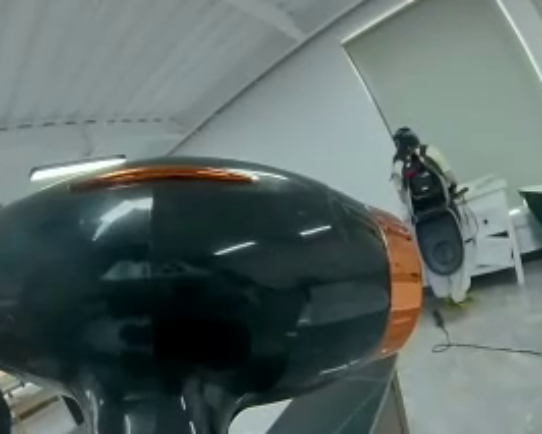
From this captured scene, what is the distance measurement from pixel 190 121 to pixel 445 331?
352.5 cm

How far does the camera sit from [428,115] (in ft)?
9.861

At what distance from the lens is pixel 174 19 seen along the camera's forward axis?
224.7 cm

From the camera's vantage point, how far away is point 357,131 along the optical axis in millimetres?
3316

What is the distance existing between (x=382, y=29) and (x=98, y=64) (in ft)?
8.671

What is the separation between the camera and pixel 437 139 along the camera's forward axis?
118.24 inches

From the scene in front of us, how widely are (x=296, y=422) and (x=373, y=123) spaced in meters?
3.185

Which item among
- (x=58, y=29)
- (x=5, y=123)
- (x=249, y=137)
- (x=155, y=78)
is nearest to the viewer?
(x=58, y=29)

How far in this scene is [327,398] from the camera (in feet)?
1.882

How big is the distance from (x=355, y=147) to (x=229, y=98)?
151.6 centimetres

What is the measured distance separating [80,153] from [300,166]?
264.3 cm

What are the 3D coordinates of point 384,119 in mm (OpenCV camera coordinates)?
(1139, -978, 3205)

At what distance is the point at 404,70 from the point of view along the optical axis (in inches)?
119.23

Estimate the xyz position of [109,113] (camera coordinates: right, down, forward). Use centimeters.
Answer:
(-159.9, -115.6, 291.7)

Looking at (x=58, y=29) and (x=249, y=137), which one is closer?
(x=58, y=29)

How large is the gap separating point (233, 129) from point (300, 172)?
1.021m

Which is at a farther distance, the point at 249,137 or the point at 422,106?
the point at 249,137

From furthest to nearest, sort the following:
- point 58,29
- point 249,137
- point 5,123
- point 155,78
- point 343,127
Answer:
point 249,137 → point 343,127 → point 155,78 → point 5,123 → point 58,29

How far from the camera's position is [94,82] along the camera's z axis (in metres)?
2.369

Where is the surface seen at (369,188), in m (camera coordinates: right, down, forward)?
(1.017, -0.304, 3.336)

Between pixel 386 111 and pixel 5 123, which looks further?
pixel 386 111

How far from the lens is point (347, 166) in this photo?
340.7 cm

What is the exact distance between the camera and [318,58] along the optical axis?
3.334m
